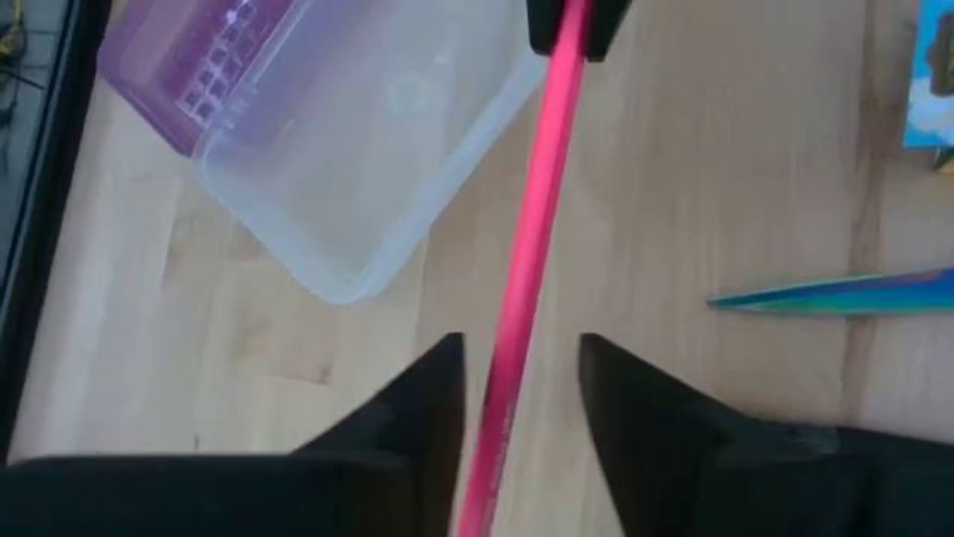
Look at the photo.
Is the pink pencil seen at [564, 75] less than 1 inch from where the fingers end?

no

